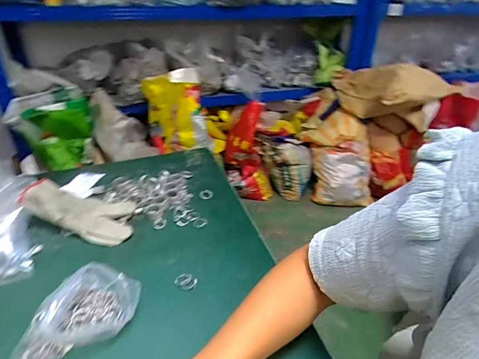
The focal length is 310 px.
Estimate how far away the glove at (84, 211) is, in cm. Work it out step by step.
Endpoints: (20, 198), (133, 229)
Actual span ~ 20.4 cm
Apparent span = sqrt((133 - 20)**2 + (229 - 198)**2) = 117 px
Distance from the camera = focal length * actual span / apparent span = 310 * 20.4 / 117 = 54.1 cm
